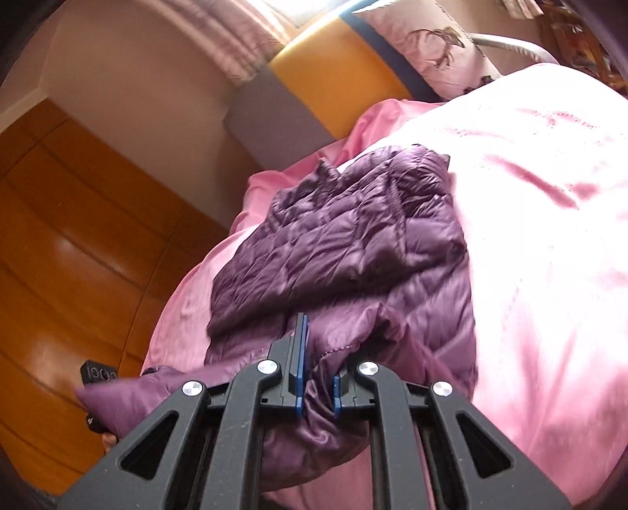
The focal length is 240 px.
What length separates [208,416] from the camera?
0.061 meters

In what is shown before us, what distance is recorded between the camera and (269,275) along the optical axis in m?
0.329

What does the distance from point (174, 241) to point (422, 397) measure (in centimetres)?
166.3

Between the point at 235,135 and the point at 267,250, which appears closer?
the point at 267,250

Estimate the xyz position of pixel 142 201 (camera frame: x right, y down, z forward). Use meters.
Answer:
(-1.155, -0.424, 1.305)

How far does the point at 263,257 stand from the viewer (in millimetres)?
376

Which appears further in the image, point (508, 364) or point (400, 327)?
point (508, 364)

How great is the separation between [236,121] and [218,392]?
1.193m

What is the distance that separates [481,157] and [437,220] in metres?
0.135

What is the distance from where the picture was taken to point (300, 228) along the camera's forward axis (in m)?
0.351

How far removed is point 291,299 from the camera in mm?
284

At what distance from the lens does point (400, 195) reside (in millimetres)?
259

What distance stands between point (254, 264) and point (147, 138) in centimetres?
155.7

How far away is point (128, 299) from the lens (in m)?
1.036

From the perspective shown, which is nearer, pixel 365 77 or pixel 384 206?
pixel 384 206

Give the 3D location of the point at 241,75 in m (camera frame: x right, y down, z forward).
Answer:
(-0.352, -0.929, 0.881)

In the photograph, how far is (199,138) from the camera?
1231mm

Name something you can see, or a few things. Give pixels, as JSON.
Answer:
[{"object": "deer-print pillow", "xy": [436, 43]}]
